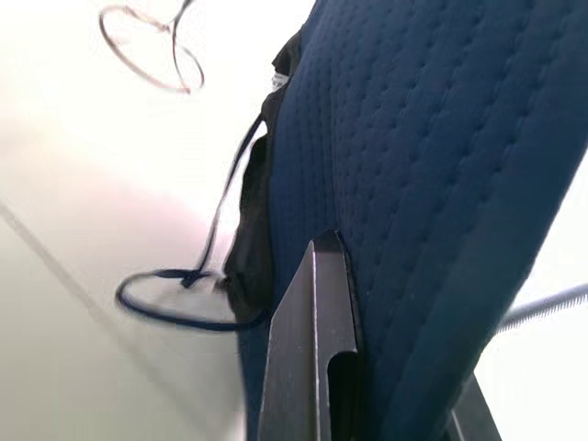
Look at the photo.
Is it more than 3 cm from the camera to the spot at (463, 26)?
yep
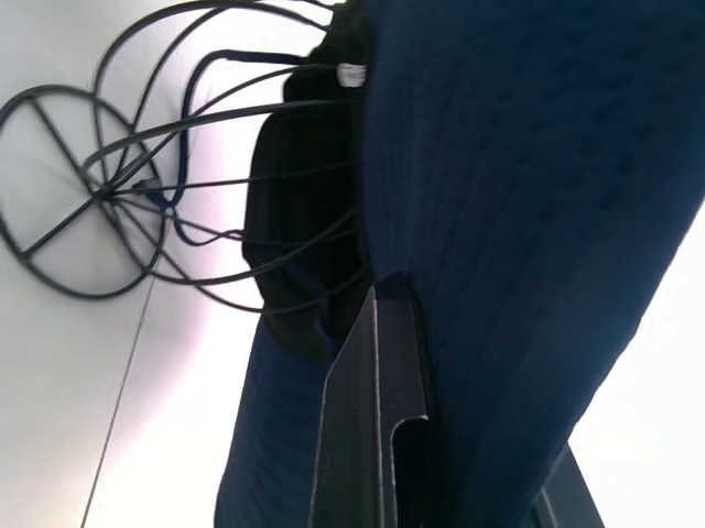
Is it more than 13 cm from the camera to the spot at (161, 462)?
yep
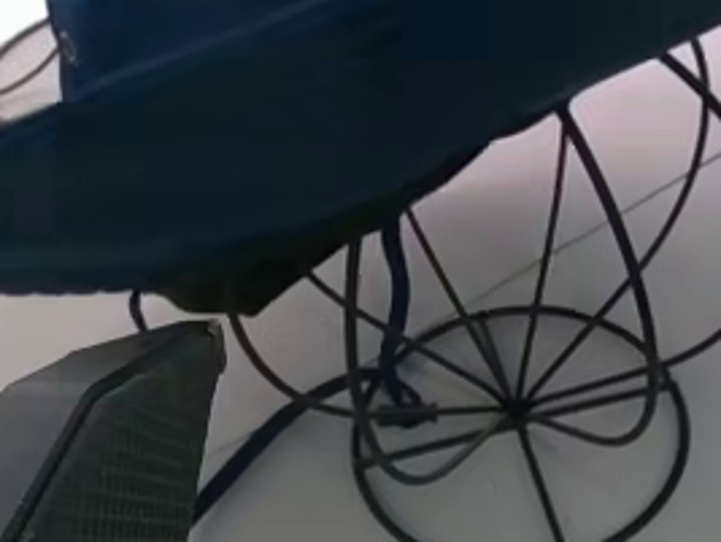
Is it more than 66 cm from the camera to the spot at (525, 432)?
nope
